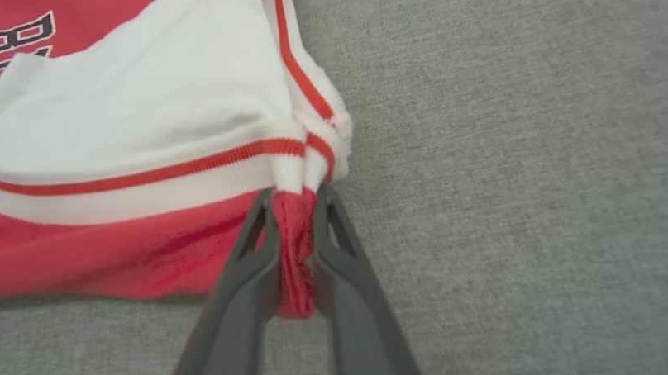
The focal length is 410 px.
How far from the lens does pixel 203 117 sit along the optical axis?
11.4 cm

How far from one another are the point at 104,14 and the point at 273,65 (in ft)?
0.438

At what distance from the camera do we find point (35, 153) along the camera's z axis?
0.424ft

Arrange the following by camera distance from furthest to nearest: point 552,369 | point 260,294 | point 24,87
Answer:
point 24,87 → point 552,369 → point 260,294

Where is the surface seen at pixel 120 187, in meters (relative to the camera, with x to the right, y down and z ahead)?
(-0.066, 0.000, 0.118)

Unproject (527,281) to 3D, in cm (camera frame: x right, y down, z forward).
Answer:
(4.8, 2.4, 11.1)

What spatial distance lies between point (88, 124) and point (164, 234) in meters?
0.054

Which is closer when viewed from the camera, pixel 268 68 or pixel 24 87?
pixel 268 68

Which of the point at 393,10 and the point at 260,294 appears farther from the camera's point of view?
the point at 393,10

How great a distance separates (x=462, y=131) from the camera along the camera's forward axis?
0.131 m

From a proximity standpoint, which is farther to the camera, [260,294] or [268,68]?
[268,68]

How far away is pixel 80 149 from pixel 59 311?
0.179ft

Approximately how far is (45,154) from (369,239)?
0.112 metres

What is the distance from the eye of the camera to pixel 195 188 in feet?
0.375

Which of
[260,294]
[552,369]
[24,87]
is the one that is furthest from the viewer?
[24,87]

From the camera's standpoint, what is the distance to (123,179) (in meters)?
0.118

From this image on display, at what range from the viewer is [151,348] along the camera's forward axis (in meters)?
0.118

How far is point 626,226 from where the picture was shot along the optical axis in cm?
11.2

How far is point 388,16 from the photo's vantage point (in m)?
0.161

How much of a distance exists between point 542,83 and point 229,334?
4.81 inches

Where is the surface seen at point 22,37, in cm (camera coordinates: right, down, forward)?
(-17.3, -8.4, 20.1)

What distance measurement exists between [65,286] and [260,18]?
11.0 cm

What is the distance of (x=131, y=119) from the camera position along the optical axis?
12.5 centimetres
